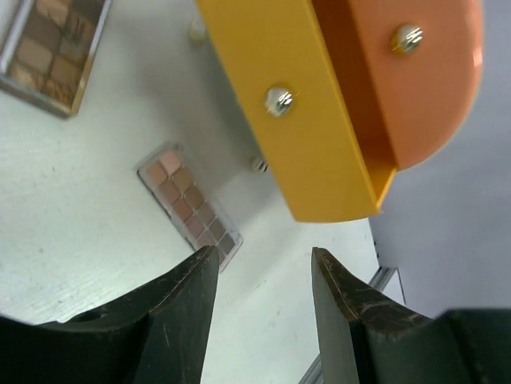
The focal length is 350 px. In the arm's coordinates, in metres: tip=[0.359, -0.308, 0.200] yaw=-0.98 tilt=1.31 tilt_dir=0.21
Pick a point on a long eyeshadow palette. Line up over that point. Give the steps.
Long eyeshadow palette: at (197, 216)
Where the gripper would land: (74, 271)
Offset right in the image ≈ 0.106 m
Offset up in the image ≈ 0.060 m
Image right, in the arm's axes = (cos(yaw), sin(yaw)) = (cos(-0.98), sin(-0.98)) = (0.557, -0.830)
Image up, in the arm's axes = (-sin(yaw), cos(yaw)) = (0.830, 0.557)
Move = offset right × image right + offset up × image up = 0.106 × (0.557, -0.830) + 0.060 × (0.830, 0.557) = (0.109, -0.055) m
New position = tip + move = (0.359, -0.308) + (0.109, -0.055) = (0.468, -0.363) m
Length of the move = √(0.109² + (-0.055)²) = 0.122 m
Lined up before the move (within 0.02 m)? 0.122 ≥ 0.02, so no
